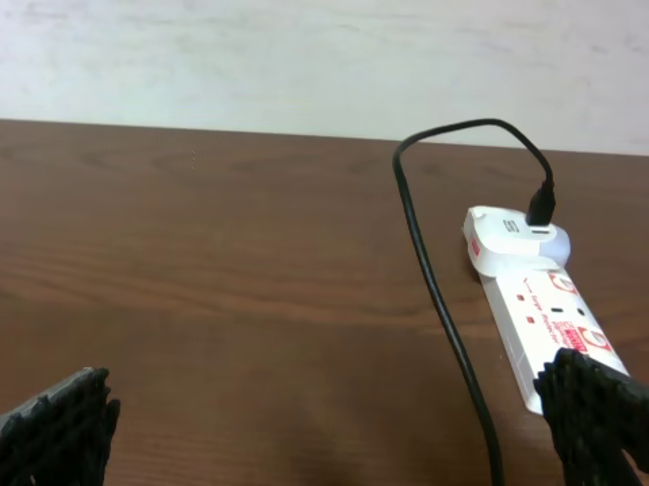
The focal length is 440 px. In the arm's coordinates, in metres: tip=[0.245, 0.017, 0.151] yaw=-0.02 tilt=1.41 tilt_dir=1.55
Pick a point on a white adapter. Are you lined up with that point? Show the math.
White adapter: pixel (519, 254)
Spot straight below the gripper: below the image
Offset right in the image ≈ 0.153 m
Offset up in the image ≈ 0.203 m
Image right, in the arm's axes = (cos(yaw), sin(yaw)) = (cos(-0.02), sin(-0.02)) = (1.000, -0.020)
Image up, in the arm's axes = (-sin(yaw), cos(yaw)) = (0.020, 1.000)
Move = offset right * image right + offset up * image up = 0.153 * (1.000, -0.020) + 0.203 * (0.020, 1.000) = (0.157, 0.200) m
Goal = tip + move = (0.245, 0.017) + (0.157, 0.200) = (0.402, 0.217) m
Length of the move = sqrt(0.157^2 + 0.200^2) = 0.254 m
Lined up (within 0.02 m)? 0.254 >= 0.02, so no
